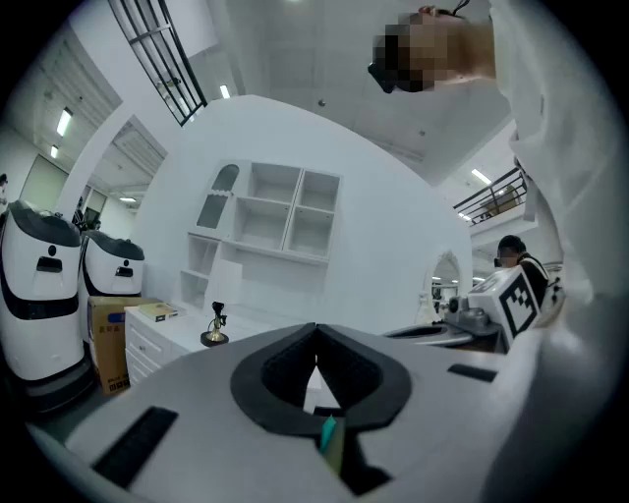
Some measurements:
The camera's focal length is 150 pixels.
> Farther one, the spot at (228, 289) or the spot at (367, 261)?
the spot at (367, 261)
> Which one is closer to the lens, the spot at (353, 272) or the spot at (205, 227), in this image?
the spot at (205, 227)
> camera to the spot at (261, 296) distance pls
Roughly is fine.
41 inches
